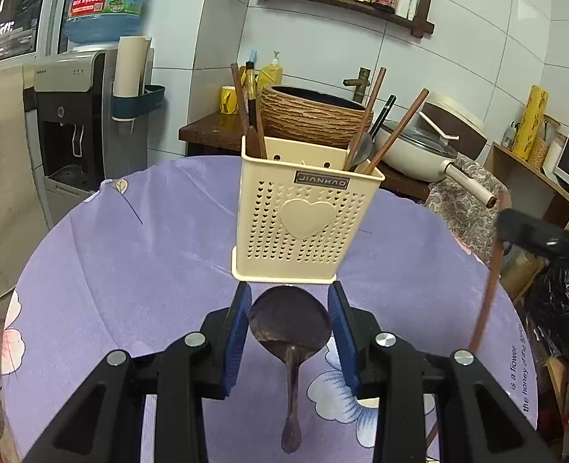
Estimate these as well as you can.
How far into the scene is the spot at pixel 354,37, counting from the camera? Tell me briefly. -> From the lens, the spot at pixel 354,37 is about 87.1 cm away.
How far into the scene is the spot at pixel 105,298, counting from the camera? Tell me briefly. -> From the lens, the spot at pixel 105,298 is about 24.2 cm away.
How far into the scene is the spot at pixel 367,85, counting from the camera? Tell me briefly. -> From the lens, the spot at pixel 367,85 is about 91.4 cm away.
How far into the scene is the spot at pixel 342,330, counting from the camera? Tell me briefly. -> From the lens, the spot at pixel 342,330 is about 9.1 cm away.
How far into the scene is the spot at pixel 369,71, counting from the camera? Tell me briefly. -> From the lens, the spot at pixel 369,71 is about 87.8 cm away.
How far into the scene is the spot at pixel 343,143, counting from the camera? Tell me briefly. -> From the lens, the spot at pixel 343,143 is about 77.4 cm away.
